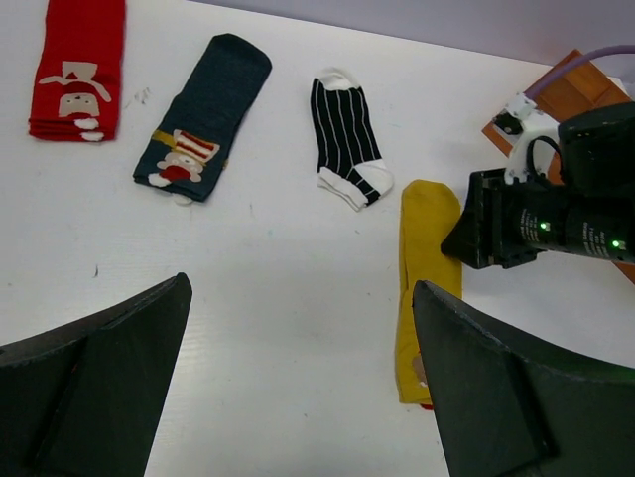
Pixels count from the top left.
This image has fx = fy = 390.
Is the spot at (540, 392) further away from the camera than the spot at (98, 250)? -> no
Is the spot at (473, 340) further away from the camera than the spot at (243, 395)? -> no
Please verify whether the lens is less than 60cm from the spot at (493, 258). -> yes
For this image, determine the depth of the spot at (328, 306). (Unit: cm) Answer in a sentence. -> The picture puts the spot at (328, 306) at a depth of 41.7cm.
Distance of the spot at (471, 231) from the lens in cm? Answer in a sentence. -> The spot at (471, 231) appears at a camera distance of 41.3cm.
